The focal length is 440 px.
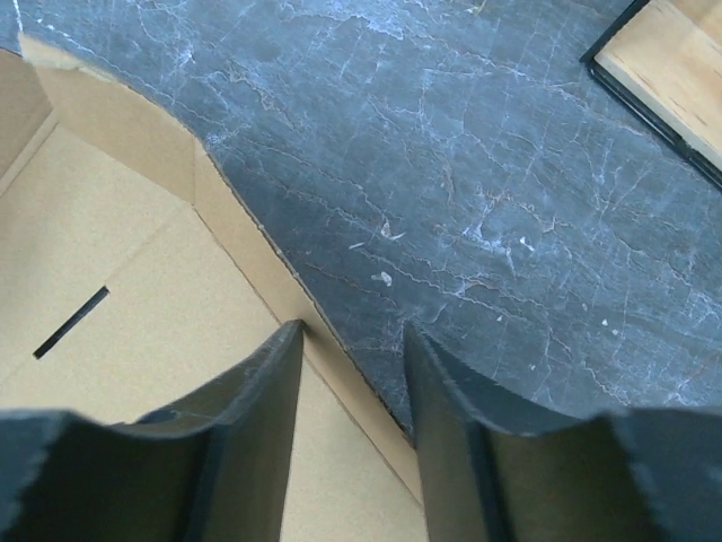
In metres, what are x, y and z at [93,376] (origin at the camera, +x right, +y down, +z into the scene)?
(-0.132, 0.052, 0.217)

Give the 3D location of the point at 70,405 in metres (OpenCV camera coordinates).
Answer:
(-0.143, 0.066, 0.216)

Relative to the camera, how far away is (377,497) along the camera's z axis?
21.8 cm

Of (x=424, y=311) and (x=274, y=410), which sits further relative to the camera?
(x=424, y=311)

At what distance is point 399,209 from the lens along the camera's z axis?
233 mm

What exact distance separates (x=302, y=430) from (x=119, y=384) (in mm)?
94

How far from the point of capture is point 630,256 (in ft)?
0.754

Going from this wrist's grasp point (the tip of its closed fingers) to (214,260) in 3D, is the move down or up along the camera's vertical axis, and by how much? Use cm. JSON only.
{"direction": "up", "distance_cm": 2.7}

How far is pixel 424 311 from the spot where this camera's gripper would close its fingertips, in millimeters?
89

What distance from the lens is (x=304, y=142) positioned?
0.769 ft

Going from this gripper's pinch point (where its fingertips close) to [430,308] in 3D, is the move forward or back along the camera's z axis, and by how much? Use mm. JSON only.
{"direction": "forward", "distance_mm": 82}

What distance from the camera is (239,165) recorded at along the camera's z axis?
23.5cm

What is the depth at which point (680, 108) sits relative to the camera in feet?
0.717

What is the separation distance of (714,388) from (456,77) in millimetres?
212

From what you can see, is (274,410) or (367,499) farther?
(367,499)

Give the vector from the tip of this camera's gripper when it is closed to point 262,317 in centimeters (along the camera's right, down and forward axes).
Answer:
(-4.6, 0.2, 7.1)

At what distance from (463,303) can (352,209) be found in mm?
76

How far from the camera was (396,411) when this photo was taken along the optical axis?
0.230 metres

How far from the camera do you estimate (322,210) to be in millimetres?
233

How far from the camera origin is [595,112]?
23.2cm

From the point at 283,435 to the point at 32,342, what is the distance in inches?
7.09

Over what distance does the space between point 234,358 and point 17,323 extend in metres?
0.110

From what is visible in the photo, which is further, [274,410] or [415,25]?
[415,25]

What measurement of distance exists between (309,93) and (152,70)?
0.086 metres

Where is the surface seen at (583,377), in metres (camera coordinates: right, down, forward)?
(0.117, 0.055, 0.228)
